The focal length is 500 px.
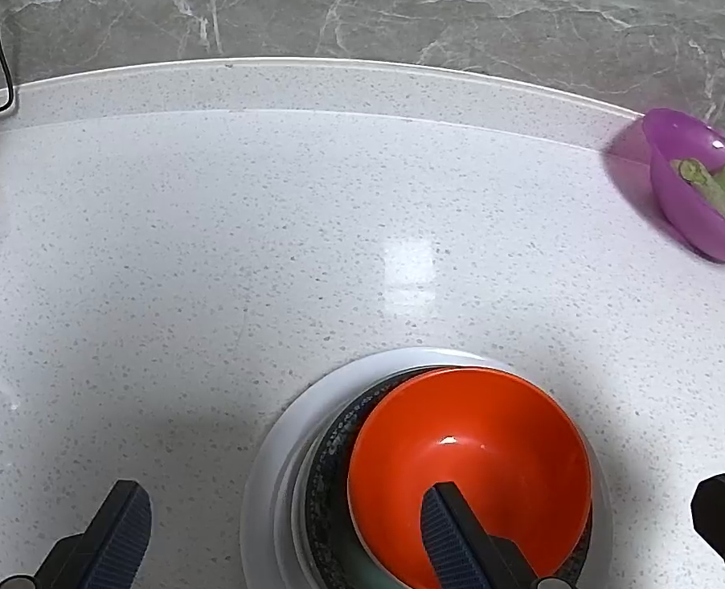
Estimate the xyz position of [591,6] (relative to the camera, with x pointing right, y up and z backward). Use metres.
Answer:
(0.243, 0.299, -0.404)

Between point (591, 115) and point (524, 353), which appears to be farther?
point (591, 115)

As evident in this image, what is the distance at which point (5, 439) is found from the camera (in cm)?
26.2

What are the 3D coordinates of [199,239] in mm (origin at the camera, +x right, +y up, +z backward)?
(-131, 47, -386)

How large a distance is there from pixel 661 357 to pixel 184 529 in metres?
0.378

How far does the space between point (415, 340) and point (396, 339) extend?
0.014 metres

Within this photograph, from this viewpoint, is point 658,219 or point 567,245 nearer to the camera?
point 567,245

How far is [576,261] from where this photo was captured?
0.408 meters

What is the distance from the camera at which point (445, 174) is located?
46.1cm

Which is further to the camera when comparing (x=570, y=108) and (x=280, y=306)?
(x=570, y=108)

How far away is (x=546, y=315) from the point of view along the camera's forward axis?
367 mm

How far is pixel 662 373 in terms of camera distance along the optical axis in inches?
13.58

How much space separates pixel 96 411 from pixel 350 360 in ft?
0.575

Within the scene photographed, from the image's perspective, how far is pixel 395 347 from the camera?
13.28 inches

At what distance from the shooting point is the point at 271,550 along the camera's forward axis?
0.774 ft

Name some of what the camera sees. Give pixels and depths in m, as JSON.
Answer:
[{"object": "orange bowl", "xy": [470, 460], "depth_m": 0.239}]

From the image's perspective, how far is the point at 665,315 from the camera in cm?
38.3

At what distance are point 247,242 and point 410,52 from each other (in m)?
0.271
